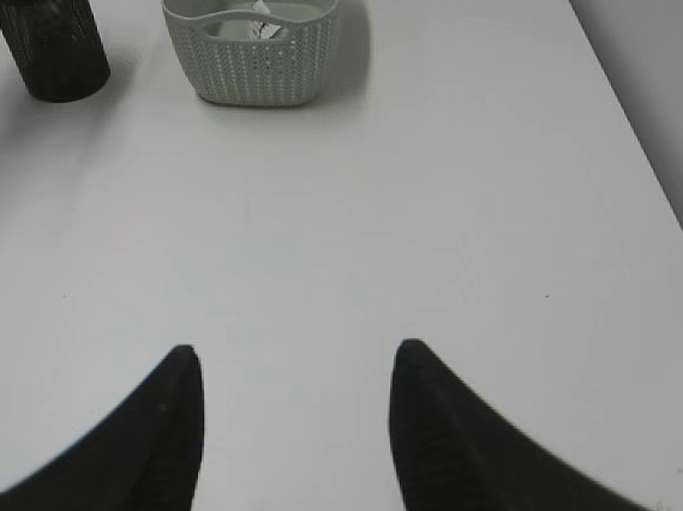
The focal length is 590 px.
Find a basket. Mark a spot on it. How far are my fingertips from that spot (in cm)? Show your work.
Where the fingertips would meet: pixel (299, 389), depth ≈ 12.1 cm
Basket: pixel (234, 68), depth ≈ 48.8 cm
Forward = object depth − fingertip depth = 48.8 − 12.1 = 36.7 cm
Right of the fingertips ≈ -5.7 cm
Down from the fingertips ≈ -18.8 cm
Distance = √(forward² + right² + down²) = √(36.7² + (-5.7)² + (-18.8)²) = 41.6 cm
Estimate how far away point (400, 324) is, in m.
0.385
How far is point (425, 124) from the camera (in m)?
0.507
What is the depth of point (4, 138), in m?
0.510
